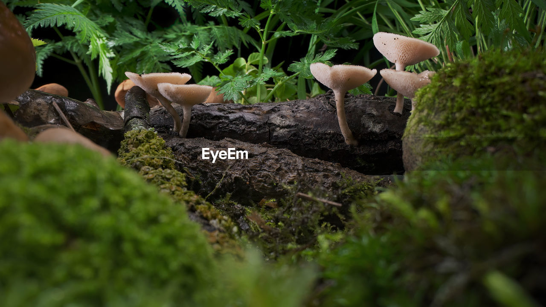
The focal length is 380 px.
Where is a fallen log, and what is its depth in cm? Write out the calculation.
Position in the image: (307, 128)
Edge pixels: (150, 115), (401, 135)
Apparent size = √((401 − 150)² + (135 − 115)²) = 252 px
True size ≈ 12.7 cm
Distance from the camera = focal length × true size / apparent size = 380 × 12.7 / 252 = 19.2 cm
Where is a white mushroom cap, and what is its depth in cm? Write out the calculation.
Position in the image: (156, 79)
Edge pixels: (127, 77), (191, 77)
Apparent size = 191 − 127 = 64 px
True size ≈ 3.1 cm
Distance from the camera = focal length × true size / apparent size = 380 × 3.1 / 64 = 18.4 cm
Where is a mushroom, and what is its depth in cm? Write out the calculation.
Position in the image: (341, 85)
Edge pixels: (338, 65), (350, 143)
Apparent size = √((350 − 338)² + (143 − 65)²) = 79 px
True size ≈ 3.5 cm
Distance from the camera = focal length × true size / apparent size = 380 × 3.5 / 79 = 16.8 cm
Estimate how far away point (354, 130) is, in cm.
18.6
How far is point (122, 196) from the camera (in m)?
0.078
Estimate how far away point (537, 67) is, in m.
0.100
